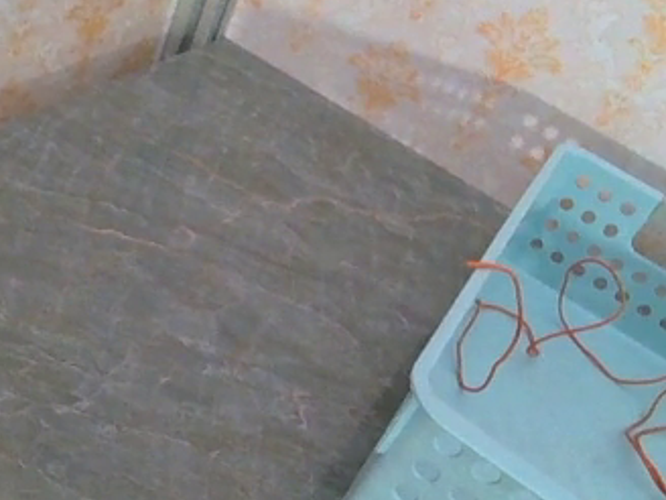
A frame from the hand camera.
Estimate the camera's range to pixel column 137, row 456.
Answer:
Close to 29.6 cm.
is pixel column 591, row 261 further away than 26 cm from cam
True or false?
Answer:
True
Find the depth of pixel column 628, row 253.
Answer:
It's about 50.3 cm away.
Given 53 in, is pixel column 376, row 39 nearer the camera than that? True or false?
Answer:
True
